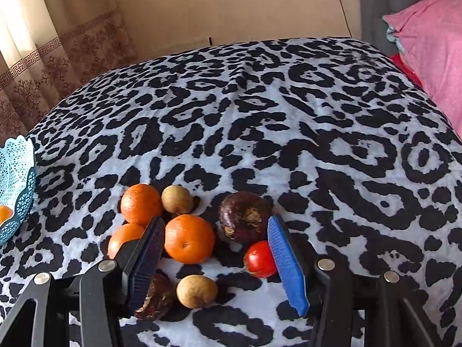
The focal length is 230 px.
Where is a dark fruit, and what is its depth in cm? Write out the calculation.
Position in the image: (244, 213)
Opposite edges: (239, 242), (248, 192)
Span in pixels = sqrt((248 - 239)^2 + (242 - 192)^2) = 51 px
Physical span ≈ 4.0 cm
Distance from the camera = focal length * physical span / span in pixels = 230 * 4.0 / 51 = 18.0 cm
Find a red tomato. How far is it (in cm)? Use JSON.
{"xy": [259, 261], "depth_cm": 14.7}
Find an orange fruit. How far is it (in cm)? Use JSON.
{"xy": [190, 235], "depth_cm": 16.1}
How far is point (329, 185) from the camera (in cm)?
19.4
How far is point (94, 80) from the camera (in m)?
0.514
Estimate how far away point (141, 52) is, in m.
1.576
